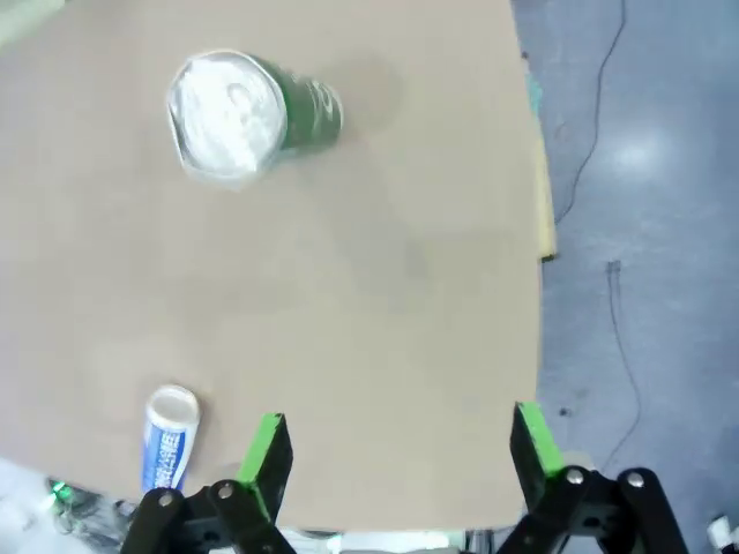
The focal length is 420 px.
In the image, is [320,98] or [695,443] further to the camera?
[695,443]

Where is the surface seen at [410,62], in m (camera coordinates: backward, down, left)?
(-0.254, -0.151, -0.030)

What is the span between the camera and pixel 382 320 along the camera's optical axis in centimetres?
32.1

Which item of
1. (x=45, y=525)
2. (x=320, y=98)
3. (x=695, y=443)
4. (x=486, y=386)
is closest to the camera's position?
(x=320, y=98)

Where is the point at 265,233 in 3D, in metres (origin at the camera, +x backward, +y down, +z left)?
(-0.311, -0.039, 0.077)

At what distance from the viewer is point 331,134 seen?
0.251m

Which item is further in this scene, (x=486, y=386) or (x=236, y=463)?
(x=236, y=463)

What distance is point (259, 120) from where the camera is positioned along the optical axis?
0.475ft

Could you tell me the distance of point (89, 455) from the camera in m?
0.457

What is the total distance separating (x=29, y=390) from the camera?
0.440 meters

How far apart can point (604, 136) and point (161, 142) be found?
1.123 metres

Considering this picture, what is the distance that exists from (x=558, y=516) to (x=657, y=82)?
4.317 feet

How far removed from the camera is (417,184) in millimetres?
282

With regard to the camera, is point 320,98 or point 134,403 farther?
point 134,403

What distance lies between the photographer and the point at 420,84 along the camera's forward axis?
0.259 metres

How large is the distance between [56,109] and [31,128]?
47 mm

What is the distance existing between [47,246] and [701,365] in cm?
179.4

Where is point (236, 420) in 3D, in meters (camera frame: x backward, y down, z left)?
(-0.381, 0.133, 0.127)

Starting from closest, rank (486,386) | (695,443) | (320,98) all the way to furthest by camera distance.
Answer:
(320,98)
(486,386)
(695,443)

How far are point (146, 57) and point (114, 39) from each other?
46 millimetres

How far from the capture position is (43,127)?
1.011 feet

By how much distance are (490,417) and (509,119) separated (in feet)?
0.793

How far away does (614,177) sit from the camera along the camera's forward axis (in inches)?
40.00
